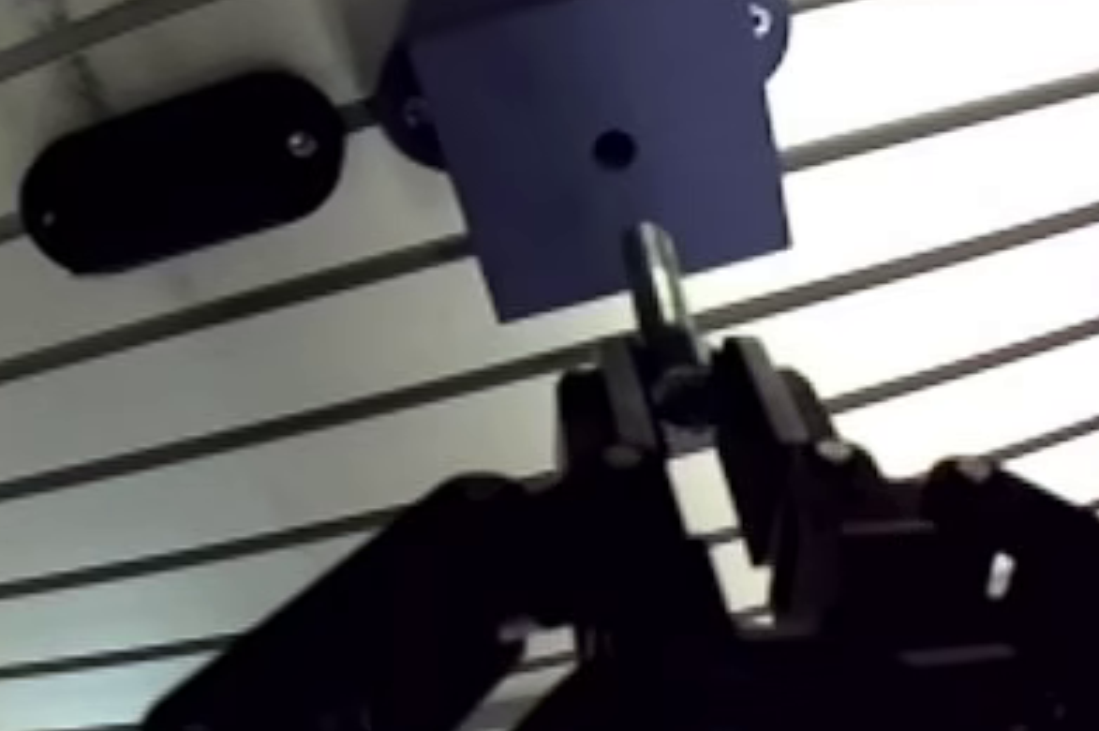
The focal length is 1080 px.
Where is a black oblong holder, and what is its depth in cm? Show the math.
Location: (209, 167)
Endpoints: (161, 103), (205, 245)
Apparent size = sqrt((205 - 161)**2 + (245 - 103)**2) = 149 px
Actual size ~ 4.4 cm
Depth = focal length * actual size / apparent size = 1080 * 4.4 / 149 = 31.9 cm
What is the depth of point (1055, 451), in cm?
38.7
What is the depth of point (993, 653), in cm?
8.7
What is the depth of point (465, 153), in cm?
24.0
